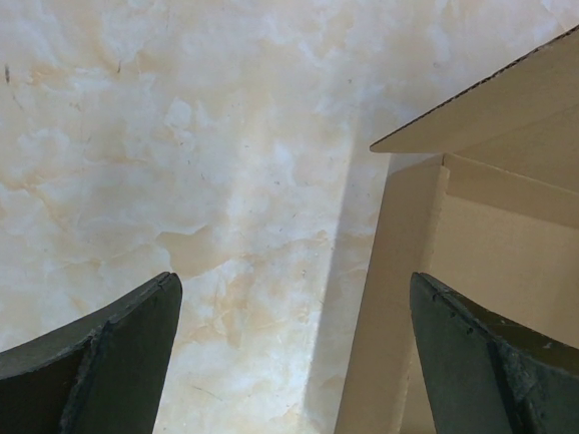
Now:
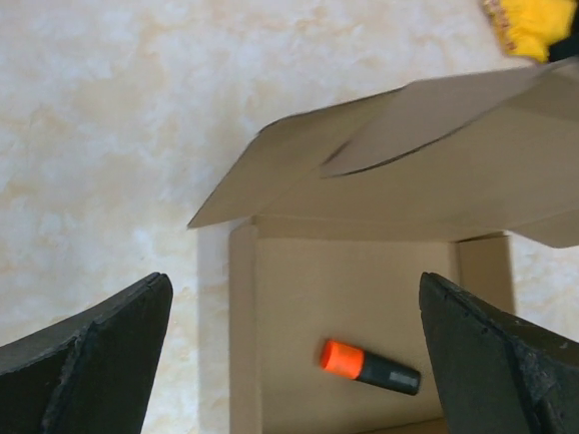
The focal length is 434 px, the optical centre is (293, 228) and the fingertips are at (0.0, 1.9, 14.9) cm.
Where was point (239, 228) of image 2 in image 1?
[413, 168]
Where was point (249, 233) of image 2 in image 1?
[435, 175]
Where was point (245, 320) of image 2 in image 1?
[398, 290]
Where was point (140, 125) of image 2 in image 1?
[307, 10]
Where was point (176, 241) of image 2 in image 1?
[323, 169]
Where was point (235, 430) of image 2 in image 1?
[347, 420]
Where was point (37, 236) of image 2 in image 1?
[162, 125]
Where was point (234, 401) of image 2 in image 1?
[353, 385]
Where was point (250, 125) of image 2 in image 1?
[444, 39]
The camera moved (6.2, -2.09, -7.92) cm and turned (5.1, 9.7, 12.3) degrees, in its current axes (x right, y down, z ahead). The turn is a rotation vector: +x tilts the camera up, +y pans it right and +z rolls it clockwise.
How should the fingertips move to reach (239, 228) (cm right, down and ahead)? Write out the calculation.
In image 1: (413, 168)
Lens distortion: small
Without the rotation = (413, 168) rotated by (-5.1, -9.7, -12.3) degrees = (326, 192)
Parallax in x = 326 - 239 = 87 px
Pixels from centre = 326 - 293 = 33 px
Depth = (focal length * move right - pixels from centre * move ahead) / parallax = (434 * 6.2 - 33 * (-7.92)) / 87 = (2690.8 - (-261.36)) / 87 = 2952.16 / 87 = 33.9 cm
Right of the camera = (x - centre x) * depth / focal length = (239 - 293) * 33.9 / 434 = -4.2 cm
Down from the camera = (y - centre y) * depth / focal length = (228 - 228) * 33.9 / 434 = 0.0 cm
From the fingertips = (right, down, depth) - fingertips = (-4.2, 0.0, 33.9) - (0.0, 1.9, 14.9) = (-4.2, -1.9, 19.0) cm
Between the fingers? no
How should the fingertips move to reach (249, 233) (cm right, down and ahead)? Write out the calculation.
In image 1: (435, 175)
Lens distortion: small
Without the rotation = (435, 175) rotated by (-5.1, -9.7, -12.3) degrees = (347, 195)
Parallax in x = 347 - 249 = 98 px
Pixels from centre = 347 - 293 = 54 px
Depth = (focal length * move right - pixels from centre * move ahead) / parallax = (434 * 6.2 - 54 * (-7.92)) / 98 = (2690.8 - (-427.68)) / 98 = 3118.48 / 98 = 31.8 cm
Right of the camera = (x - centre x) * depth / focal length = (249 - 293) * 31.8 / 434 = -3.2 cm
Down from the camera = (y - centre y) * depth / focal length = (233 - 228) * 31.8 / 434 = 0.4 cm
From the fingertips = (right, down, depth) - fingertips = (-3.2, 0.4, 31.8) - (0.0, 1.9, 14.9) = (-3.2, -1.5, 16.9) cm
Between the fingers? no
